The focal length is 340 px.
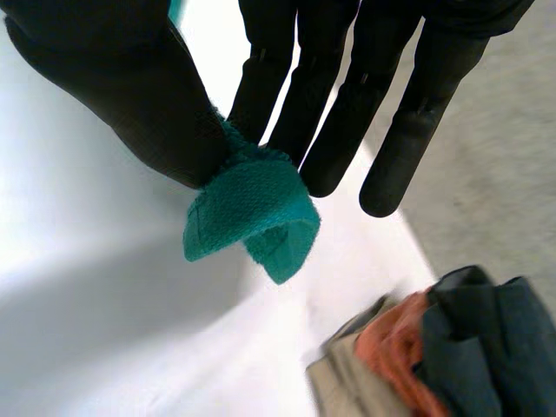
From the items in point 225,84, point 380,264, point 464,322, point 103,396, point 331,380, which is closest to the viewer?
point 103,396

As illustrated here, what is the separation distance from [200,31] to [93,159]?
278mm

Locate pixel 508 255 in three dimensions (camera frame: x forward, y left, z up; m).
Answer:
(0.619, -0.427, -0.092)

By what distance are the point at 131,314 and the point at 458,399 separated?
0.262 meters

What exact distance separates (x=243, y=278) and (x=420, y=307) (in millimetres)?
207

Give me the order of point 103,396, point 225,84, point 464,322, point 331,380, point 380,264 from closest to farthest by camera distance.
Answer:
point 103,396
point 464,322
point 331,380
point 225,84
point 380,264

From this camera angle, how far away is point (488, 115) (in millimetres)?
589

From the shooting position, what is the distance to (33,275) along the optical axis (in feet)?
0.798

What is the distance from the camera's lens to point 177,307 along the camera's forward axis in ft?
1.006

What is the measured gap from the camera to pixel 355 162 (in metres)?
0.669

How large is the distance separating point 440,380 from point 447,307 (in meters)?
0.069

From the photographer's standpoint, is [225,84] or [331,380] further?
[225,84]

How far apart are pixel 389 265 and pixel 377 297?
0.088m

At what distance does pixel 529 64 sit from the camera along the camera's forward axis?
1.771 ft

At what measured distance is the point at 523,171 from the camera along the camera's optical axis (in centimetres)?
57.7

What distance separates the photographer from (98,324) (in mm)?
259

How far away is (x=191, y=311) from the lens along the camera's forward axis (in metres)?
0.314

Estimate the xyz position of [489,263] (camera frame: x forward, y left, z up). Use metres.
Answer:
(0.641, -0.405, -0.110)

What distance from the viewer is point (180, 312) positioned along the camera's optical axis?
307 millimetres

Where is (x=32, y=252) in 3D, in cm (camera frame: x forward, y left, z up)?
(24.9, 17.8, -3.4)

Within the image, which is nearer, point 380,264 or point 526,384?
point 526,384

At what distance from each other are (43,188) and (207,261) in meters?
0.155

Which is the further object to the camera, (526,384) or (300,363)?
(300,363)
